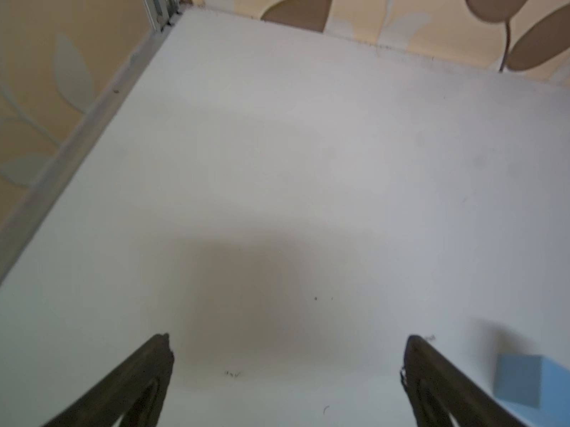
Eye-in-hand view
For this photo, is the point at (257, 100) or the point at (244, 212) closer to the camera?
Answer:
point at (244, 212)
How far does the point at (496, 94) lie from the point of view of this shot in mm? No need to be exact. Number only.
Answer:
315
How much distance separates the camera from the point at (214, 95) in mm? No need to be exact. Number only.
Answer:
262
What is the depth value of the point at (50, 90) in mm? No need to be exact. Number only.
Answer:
238
